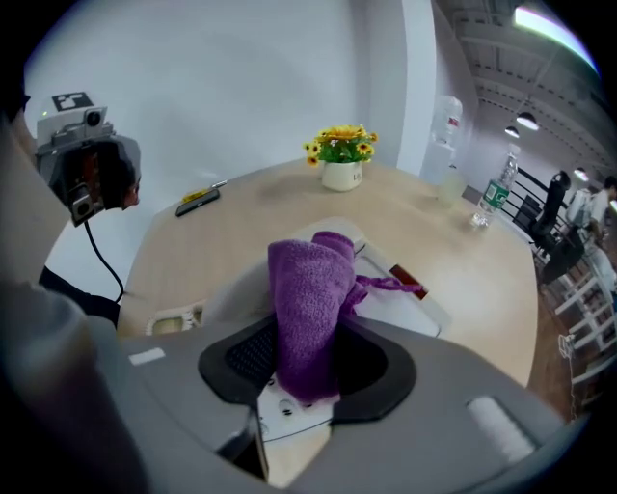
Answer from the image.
Along the camera's viewing axis, the phone at (199, 202) is four hundred thirty millimetres out.
Of the pair the spot at (398, 319) and the cloth at (306, 307), the one farther out is the spot at (398, 319).
Measured point to point, the spot at (417, 178) and the phone at (199, 202) are eight hundred sixteen millimetres apart.
The spot at (311, 159) appears at a camera distance of three hundred thirty-five millimetres.
The Euclidean distance from the cloth at (306, 307) to the spot at (174, 244) measures four hundred eleven millimetres.
The spot at (330, 252) is at a depth of eighty-six millimetres.
